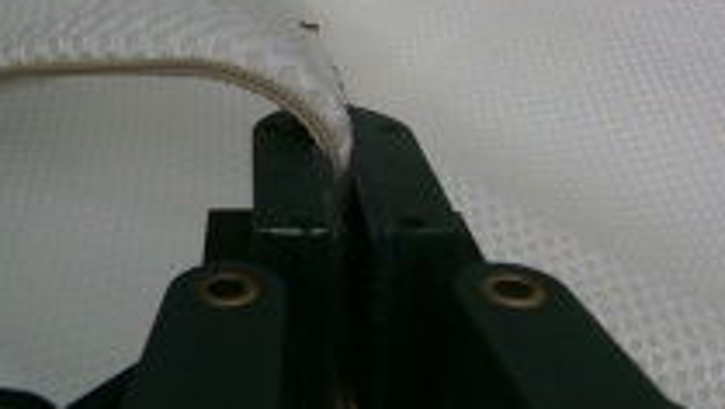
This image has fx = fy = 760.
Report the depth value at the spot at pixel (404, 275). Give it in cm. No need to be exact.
8
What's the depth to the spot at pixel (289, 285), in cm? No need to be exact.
8
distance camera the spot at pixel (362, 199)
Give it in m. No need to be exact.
0.09
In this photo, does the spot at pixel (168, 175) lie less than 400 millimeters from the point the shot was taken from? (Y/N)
Y
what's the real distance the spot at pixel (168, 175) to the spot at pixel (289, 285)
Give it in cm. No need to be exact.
14
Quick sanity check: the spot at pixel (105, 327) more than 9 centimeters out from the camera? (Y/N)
Y
